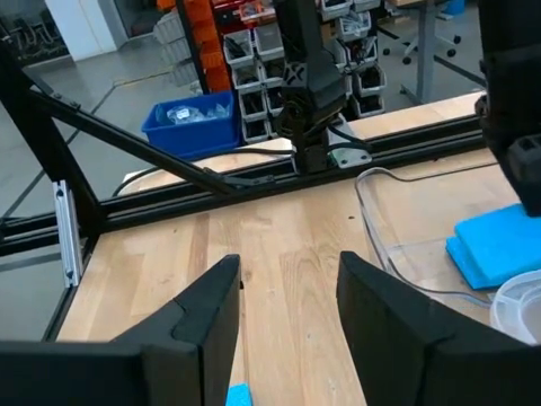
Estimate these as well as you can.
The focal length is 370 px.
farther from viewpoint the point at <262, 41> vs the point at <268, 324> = point at <262, 41>
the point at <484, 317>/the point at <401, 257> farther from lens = point at <401, 257>
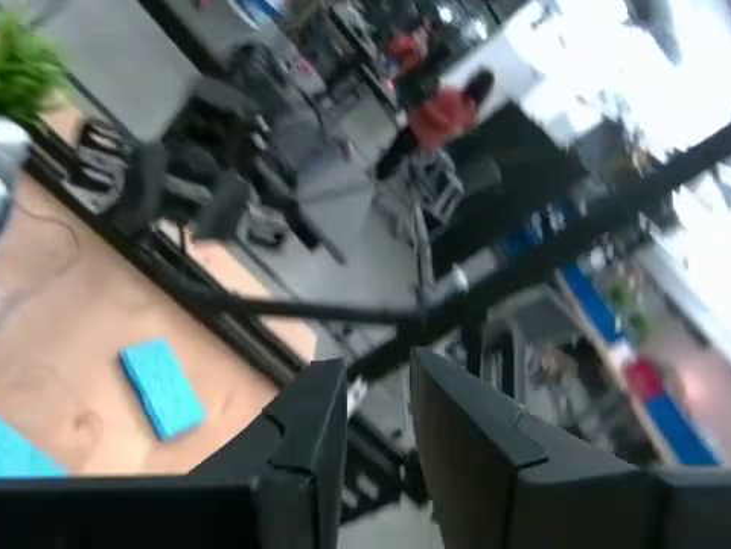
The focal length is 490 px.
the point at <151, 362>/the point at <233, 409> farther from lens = point at <233, 409>
